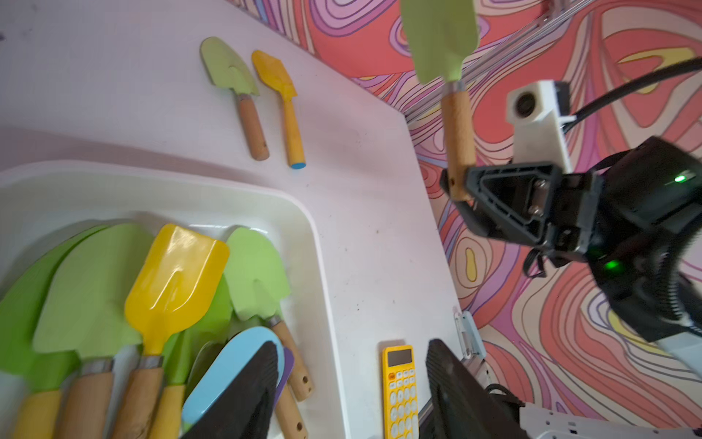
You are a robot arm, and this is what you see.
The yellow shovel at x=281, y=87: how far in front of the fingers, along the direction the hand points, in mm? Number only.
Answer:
380
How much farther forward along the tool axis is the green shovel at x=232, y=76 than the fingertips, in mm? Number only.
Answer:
331
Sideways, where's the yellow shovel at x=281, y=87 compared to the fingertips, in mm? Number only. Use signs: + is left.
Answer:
113
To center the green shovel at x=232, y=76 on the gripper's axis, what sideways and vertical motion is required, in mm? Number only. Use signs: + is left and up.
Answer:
169, 97
